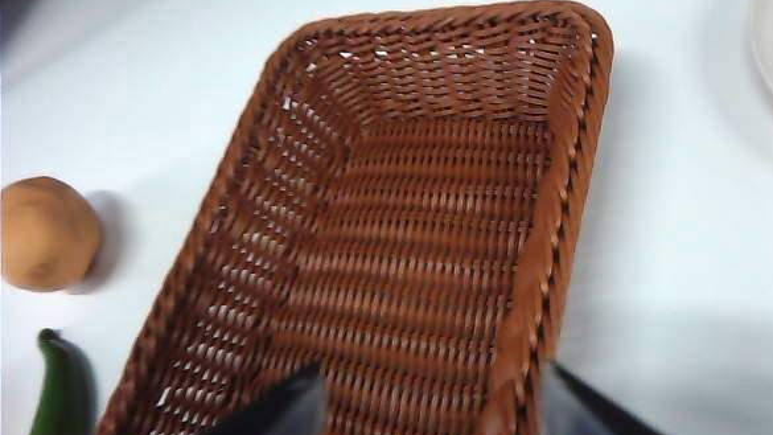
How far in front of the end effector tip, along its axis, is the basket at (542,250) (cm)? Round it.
About 10 cm.
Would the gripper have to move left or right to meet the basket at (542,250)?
Confirmed: right.
